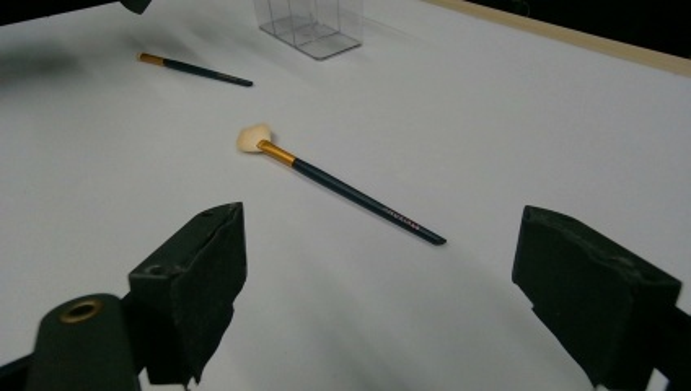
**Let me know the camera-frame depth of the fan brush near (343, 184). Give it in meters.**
0.219m.

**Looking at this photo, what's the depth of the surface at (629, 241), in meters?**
0.186m.

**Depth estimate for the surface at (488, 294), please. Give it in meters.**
0.169m.

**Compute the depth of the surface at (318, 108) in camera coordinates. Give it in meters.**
0.290m.

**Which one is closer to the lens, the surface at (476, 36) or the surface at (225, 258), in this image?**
The surface at (225, 258).

